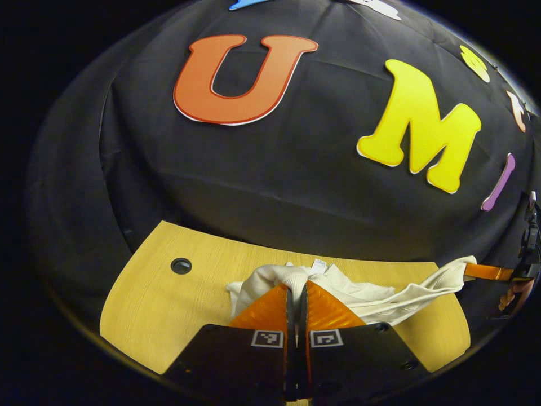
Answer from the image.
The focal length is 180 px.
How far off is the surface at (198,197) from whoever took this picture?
about 0.412 meters

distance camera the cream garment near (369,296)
about 0.341 meters

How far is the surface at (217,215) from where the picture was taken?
about 0.439 meters

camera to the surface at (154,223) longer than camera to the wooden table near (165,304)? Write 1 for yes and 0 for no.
1

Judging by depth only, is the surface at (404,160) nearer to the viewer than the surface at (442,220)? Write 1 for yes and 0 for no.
1

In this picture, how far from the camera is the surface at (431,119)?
about 0.215 meters

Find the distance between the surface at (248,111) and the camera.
about 0.291 meters

